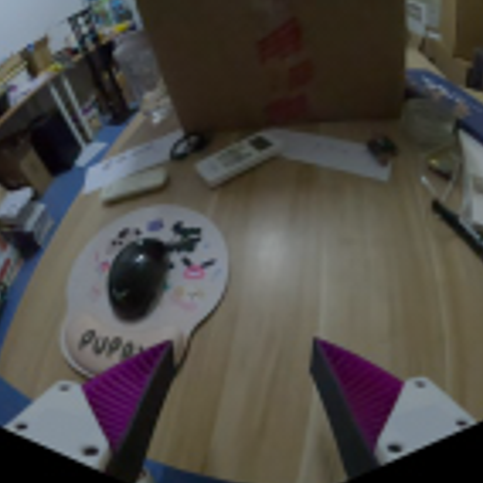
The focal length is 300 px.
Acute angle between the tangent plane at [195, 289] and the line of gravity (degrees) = 89
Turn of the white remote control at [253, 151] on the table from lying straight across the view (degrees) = 28
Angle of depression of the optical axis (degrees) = 51
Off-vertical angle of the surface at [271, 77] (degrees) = 1
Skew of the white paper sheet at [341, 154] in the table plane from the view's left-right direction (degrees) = 31
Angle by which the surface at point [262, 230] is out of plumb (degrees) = 90
